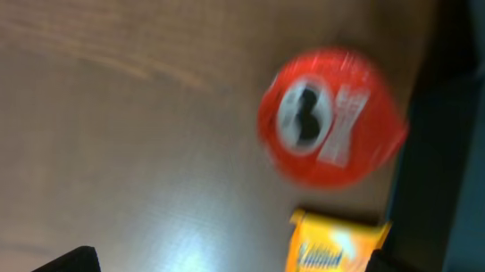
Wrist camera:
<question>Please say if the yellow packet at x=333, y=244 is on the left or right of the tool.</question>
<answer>right</answer>
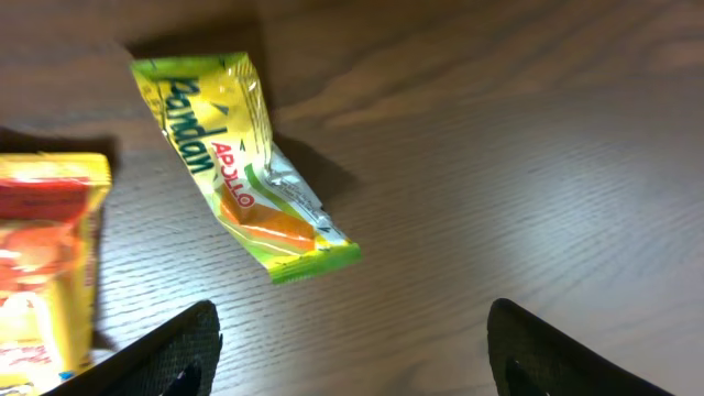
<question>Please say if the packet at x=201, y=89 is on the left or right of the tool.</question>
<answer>left</answer>
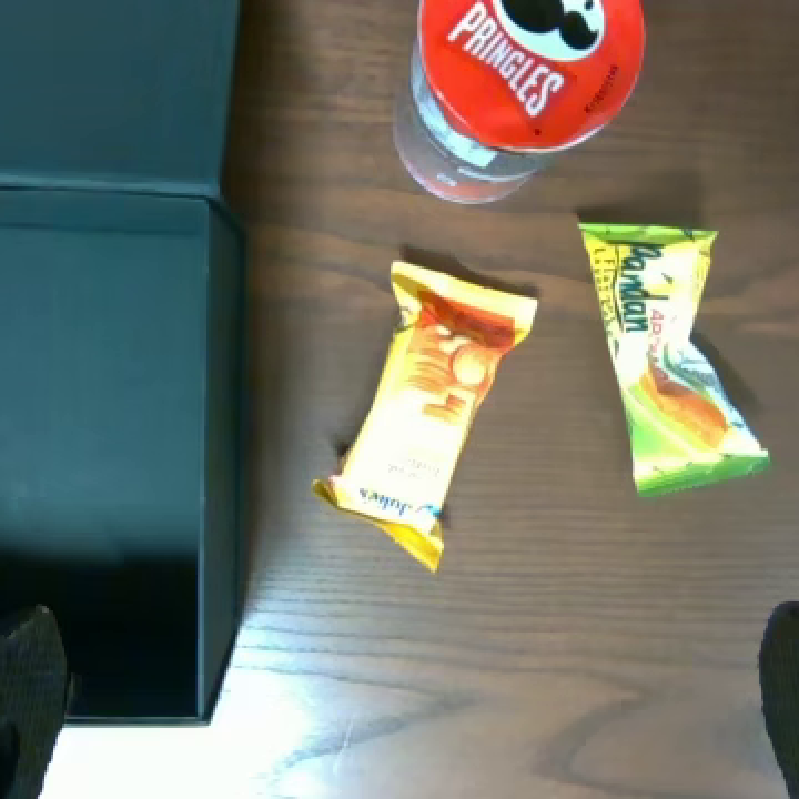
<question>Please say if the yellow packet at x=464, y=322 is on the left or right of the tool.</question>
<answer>right</answer>
